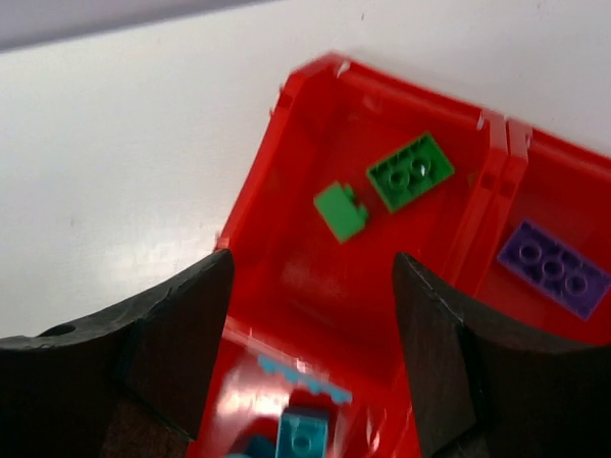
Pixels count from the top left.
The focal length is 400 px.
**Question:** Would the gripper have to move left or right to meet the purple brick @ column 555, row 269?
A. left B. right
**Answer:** B. right

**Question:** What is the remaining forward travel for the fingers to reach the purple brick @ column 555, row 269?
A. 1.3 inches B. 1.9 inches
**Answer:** B. 1.9 inches

